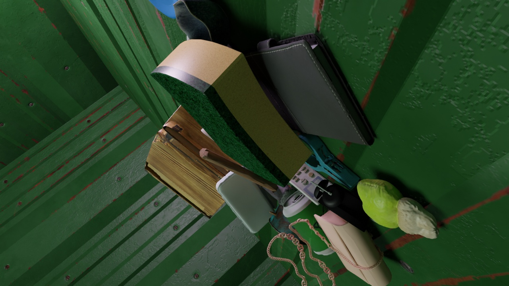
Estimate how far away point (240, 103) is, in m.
0.565
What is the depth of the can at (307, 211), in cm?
81.2
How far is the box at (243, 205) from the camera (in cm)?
99.0
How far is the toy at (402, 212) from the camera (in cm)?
50.4
